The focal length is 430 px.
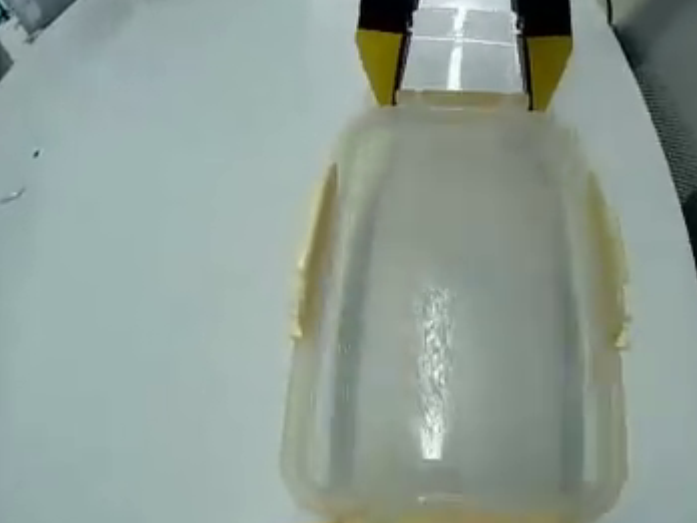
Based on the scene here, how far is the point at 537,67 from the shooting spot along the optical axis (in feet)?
0.521

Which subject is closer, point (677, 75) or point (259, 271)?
point (259, 271)

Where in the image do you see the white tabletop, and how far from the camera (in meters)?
(123, 301), 0.243 meters

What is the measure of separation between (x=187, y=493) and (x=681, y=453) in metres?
0.244

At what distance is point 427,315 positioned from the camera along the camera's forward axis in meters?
0.181

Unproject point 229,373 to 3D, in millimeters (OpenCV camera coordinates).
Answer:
(-62, 53, 204)

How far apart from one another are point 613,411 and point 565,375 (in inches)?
1.17

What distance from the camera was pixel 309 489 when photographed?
0.165 m

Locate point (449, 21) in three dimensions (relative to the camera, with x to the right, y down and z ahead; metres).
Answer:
(0.073, -0.216, 0.327)

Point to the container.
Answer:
(453, 321)

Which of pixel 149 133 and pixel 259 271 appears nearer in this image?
pixel 259 271

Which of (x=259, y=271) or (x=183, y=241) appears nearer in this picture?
(x=259, y=271)

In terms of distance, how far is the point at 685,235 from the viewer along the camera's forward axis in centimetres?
19.0

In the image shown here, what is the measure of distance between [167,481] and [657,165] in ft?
1.127

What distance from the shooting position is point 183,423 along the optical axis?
7.74 inches

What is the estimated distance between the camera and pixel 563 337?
16.4cm

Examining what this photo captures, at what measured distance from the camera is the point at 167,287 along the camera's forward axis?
9.40 inches

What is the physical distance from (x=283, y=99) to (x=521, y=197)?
0.192m

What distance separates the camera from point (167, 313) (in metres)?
0.230
